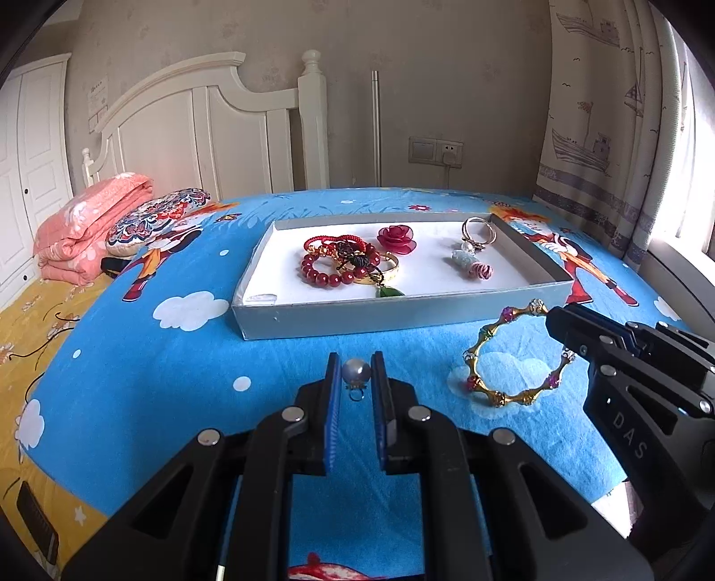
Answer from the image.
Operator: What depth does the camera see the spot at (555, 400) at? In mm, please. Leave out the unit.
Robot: 140
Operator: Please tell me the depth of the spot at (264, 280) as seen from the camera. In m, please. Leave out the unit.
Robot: 0.248
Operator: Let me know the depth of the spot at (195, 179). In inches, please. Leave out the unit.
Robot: 35.5
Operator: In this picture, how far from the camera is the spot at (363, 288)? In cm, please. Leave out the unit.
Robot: 24.7
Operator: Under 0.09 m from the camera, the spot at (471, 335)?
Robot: no
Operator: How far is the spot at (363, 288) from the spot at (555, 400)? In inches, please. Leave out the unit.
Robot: 7.2
